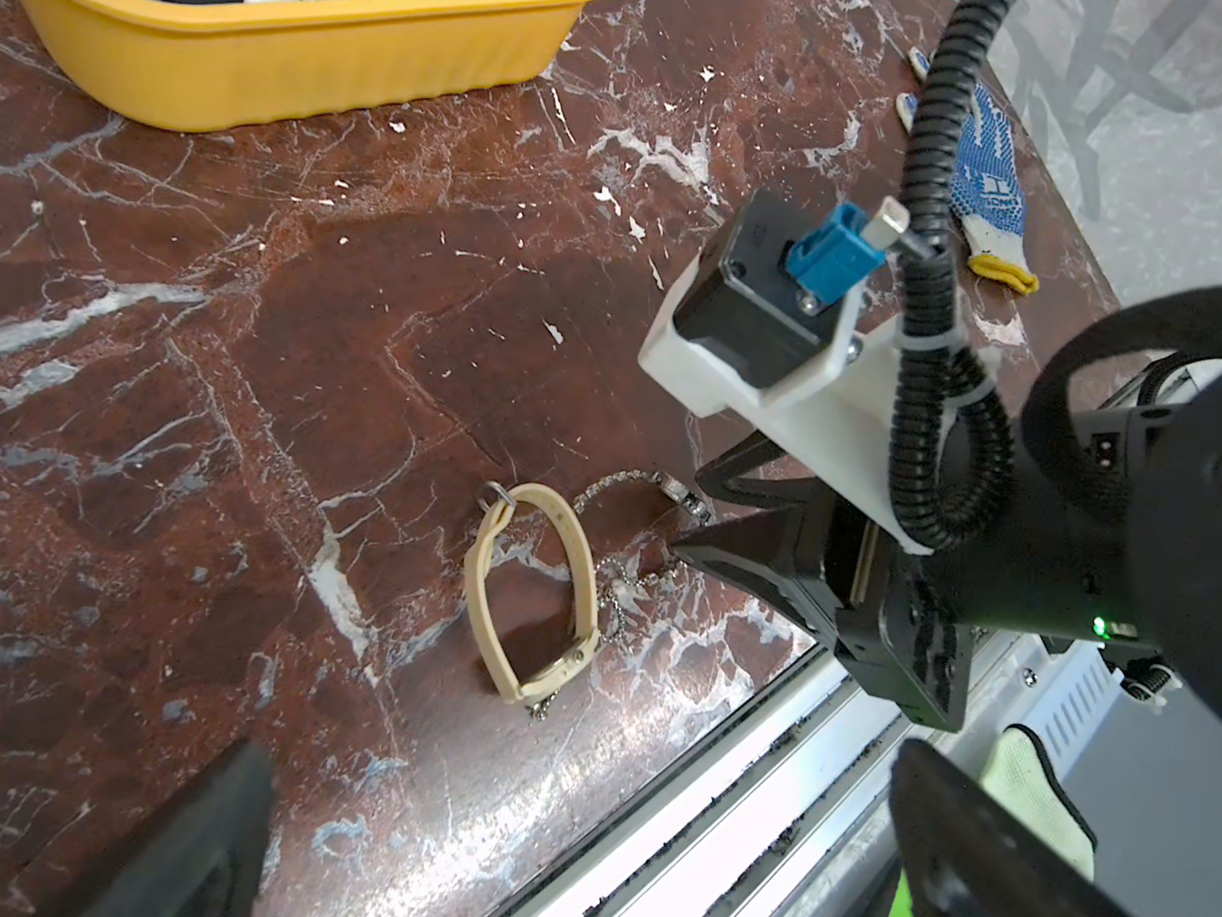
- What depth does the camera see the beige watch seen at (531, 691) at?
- 0.21 metres
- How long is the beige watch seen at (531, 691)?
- 0.08 metres
